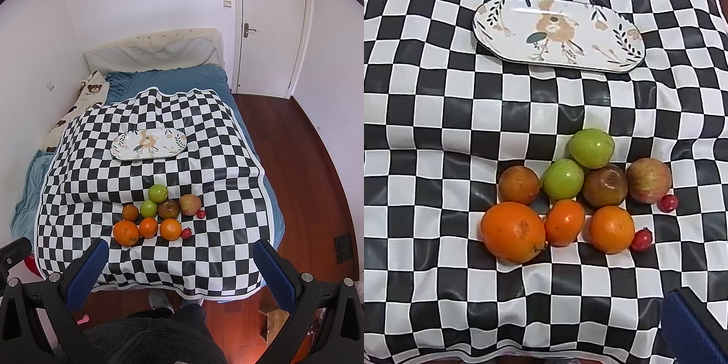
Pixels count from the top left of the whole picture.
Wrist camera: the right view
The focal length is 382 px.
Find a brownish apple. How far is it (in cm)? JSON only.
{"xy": [604, 186], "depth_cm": 50.8}
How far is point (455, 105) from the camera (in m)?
0.498
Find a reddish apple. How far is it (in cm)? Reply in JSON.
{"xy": [650, 180], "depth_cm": 50.4}
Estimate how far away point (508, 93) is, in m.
0.506
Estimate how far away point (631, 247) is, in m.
0.509
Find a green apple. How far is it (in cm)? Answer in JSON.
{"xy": [562, 179], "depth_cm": 51.0}
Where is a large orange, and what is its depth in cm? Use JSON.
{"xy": [513, 231], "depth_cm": 46.3}
